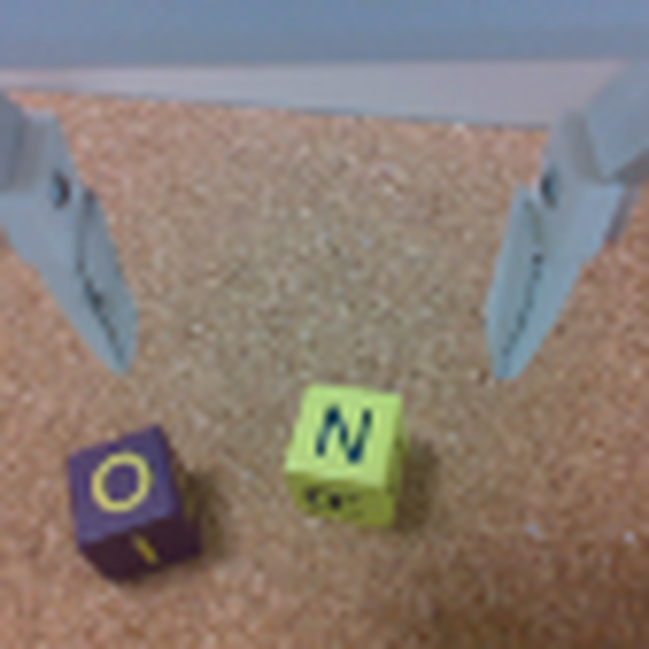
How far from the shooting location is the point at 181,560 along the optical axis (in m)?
0.291

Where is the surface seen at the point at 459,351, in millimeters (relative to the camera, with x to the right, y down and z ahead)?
(52, 11, 331)

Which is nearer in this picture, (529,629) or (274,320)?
(529,629)

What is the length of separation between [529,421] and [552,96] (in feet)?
0.623

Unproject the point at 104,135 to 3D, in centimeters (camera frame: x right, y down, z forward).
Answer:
(-12.4, -10.4, 44.4)

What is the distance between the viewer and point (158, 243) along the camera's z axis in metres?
0.389

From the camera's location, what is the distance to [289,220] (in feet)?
1.273

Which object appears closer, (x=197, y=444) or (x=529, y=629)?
(x=529, y=629)

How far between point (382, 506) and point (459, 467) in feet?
0.130

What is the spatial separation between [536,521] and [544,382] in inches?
2.28

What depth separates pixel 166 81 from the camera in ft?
1.509

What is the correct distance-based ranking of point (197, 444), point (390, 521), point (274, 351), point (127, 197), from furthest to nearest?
point (127, 197), point (274, 351), point (197, 444), point (390, 521)

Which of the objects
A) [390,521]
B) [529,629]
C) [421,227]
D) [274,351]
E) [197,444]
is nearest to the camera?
[529,629]

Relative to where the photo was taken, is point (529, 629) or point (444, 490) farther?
point (444, 490)

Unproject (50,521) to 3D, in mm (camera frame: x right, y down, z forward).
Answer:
(-106, 74, 308)

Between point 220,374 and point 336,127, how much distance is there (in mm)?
158

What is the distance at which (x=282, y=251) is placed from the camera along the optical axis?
377mm

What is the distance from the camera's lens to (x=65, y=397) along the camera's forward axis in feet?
1.120

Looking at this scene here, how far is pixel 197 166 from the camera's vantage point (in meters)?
0.420

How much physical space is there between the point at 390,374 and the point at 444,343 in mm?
26

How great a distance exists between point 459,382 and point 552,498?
58mm

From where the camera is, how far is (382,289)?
35.5 centimetres

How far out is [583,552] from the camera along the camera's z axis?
0.276 m
